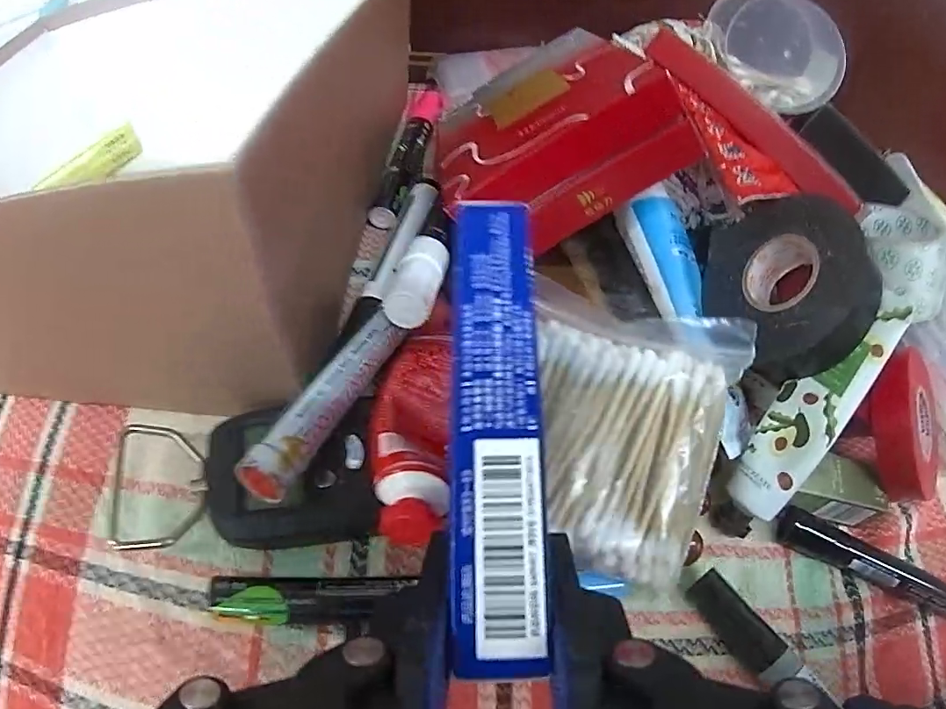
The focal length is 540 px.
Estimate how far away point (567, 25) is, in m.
0.328
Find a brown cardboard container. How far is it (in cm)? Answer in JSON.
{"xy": [104, 297], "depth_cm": 13.0}
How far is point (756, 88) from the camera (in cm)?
29.0
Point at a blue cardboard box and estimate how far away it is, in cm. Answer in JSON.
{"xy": [494, 401], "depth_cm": 11.1}
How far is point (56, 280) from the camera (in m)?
0.121
